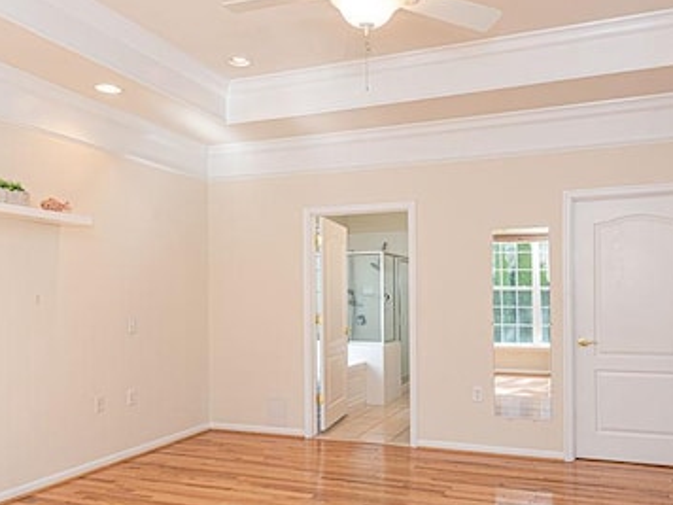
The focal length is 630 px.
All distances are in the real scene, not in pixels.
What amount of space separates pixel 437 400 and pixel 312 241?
180cm

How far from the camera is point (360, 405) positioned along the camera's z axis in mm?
7269

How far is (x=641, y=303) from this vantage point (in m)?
4.68

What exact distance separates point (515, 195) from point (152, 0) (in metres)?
2.97

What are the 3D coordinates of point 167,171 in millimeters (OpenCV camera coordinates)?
(-1465, -693, 5567)

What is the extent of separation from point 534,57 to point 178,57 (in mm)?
2415

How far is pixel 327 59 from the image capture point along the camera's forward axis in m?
4.61

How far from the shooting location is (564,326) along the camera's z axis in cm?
482

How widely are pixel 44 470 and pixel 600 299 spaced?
4.24 m

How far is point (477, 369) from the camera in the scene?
5.05 meters

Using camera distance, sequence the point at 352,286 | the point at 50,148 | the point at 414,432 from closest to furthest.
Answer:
the point at 50,148, the point at 414,432, the point at 352,286

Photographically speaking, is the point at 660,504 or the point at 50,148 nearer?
the point at 660,504

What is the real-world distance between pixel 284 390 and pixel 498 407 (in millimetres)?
1943

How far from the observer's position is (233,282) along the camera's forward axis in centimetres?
599

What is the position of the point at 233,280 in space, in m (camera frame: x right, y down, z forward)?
(-0.98, 0.28, 5.99)

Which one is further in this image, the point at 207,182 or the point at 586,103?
the point at 207,182

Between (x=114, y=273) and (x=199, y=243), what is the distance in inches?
45.2

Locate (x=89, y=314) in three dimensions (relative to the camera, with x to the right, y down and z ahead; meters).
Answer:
(-1.83, 0.47, 4.69)

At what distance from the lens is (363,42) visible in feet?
14.2

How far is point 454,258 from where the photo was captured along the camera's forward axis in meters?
5.20

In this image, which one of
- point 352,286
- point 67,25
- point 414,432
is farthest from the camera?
point 352,286

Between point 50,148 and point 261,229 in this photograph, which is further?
point 261,229

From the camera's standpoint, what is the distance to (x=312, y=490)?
409 centimetres
